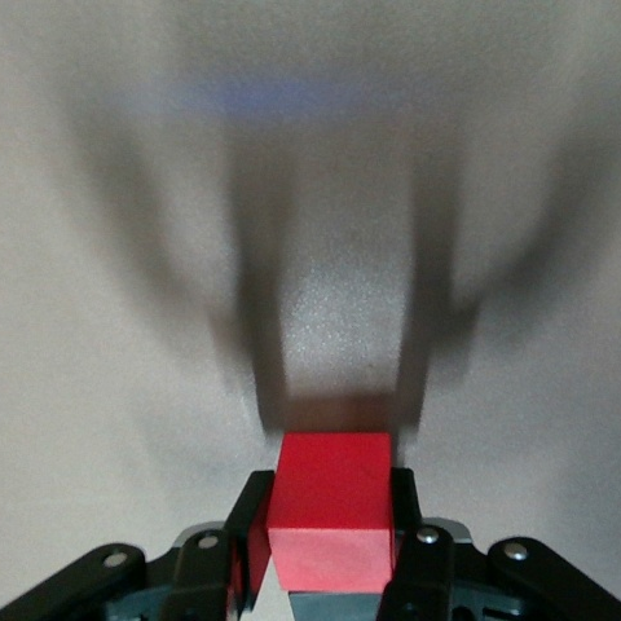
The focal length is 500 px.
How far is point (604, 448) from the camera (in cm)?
18.5
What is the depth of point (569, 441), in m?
0.18
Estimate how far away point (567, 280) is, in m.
0.14
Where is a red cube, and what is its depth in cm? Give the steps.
Position in the image: (330, 505)
Edges: (330, 434), (330, 591)
Size in pixels = 591 - 434 = 157 px
True size ~ 4.6 cm
Distance from the camera = focal length * true size / size in pixels = 500 * 4.6 / 157 = 14.6 cm
